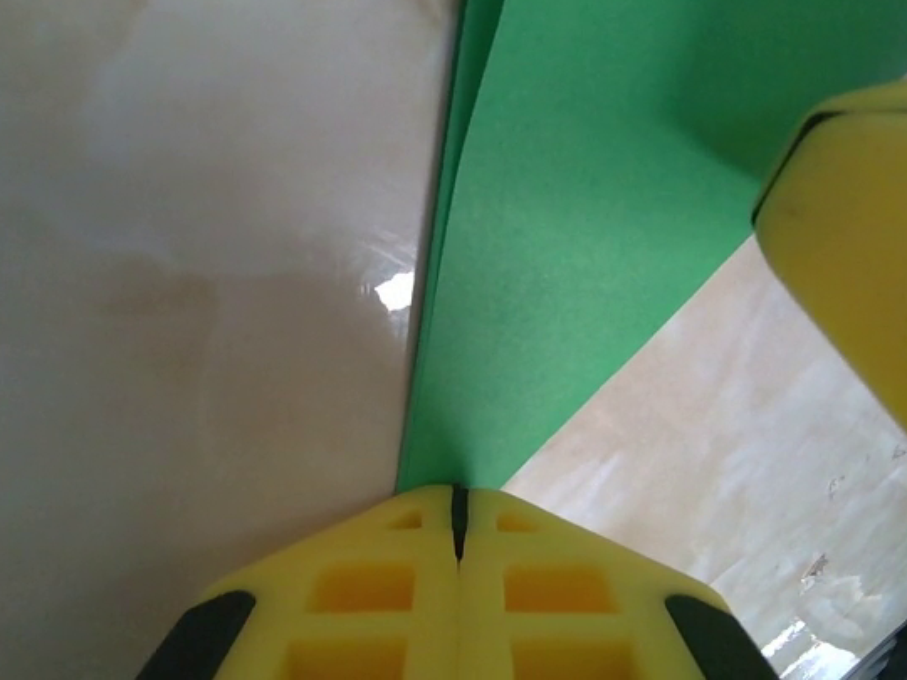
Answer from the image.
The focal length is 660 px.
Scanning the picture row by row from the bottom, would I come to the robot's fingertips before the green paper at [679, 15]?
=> yes
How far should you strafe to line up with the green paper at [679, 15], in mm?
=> 25 mm right
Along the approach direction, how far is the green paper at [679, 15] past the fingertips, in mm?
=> approx. 12 mm
